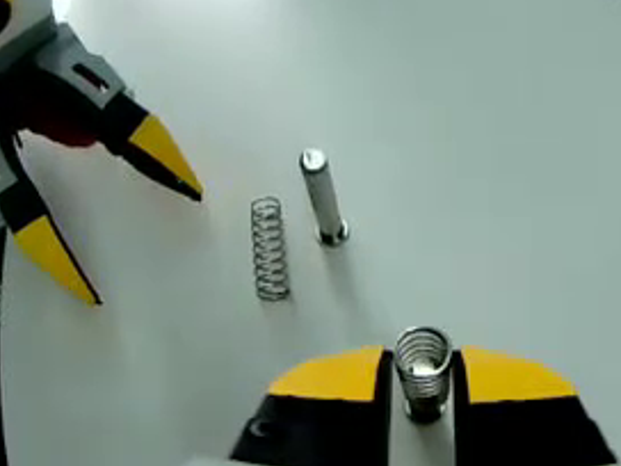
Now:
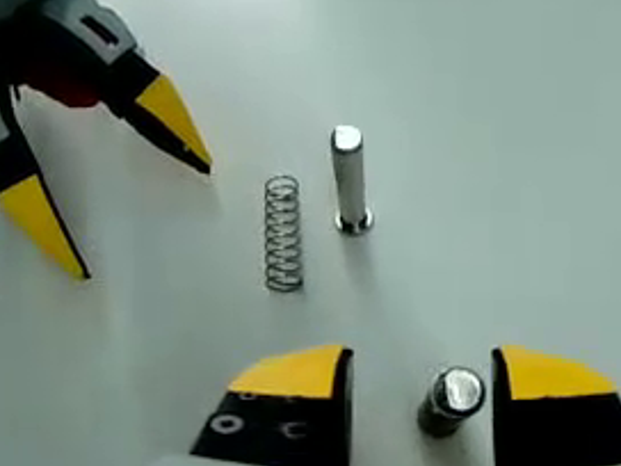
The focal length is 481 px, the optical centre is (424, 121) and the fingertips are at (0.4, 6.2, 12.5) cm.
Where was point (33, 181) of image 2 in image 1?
[42, 221]
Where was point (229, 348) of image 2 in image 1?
[231, 356]
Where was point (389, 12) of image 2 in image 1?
[358, 34]
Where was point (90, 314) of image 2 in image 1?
[103, 335]
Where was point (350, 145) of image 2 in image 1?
[316, 165]
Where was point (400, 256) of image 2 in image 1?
[377, 262]
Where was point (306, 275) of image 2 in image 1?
[292, 284]
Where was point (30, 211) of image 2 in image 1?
[42, 247]
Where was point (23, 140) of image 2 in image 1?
[30, 184]
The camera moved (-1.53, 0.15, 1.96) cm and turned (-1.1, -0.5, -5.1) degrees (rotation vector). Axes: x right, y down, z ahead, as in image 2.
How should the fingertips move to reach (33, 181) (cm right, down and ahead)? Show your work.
Match in image 1: (42, 221)
Lens distortion: too large to triangulate
Depth: about 15.9 cm
Right of the camera: about -17.2 cm
Down from the camera: about 2.6 cm
From the fingertips = (right, down, depth) - fingertips = (-17.2, 2.6, 15.9) - (0.4, 6.2, 12.5) = (-17.6, -3.6, 3.4) cm
Between the fingers? no
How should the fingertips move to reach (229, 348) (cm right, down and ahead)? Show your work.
Match in image 1: (231, 356)
Lens distortion: too large to triangulate
Depth: about 16.6 cm
Right of the camera: about -7.8 cm
Down from the camera: about 9.1 cm
From the fingertips = (right, down, depth) - fingertips = (-7.8, 9.1, 16.6) - (0.4, 6.2, 12.5) = (-8.2, 2.9, 4.1) cm
Between the fingers? no
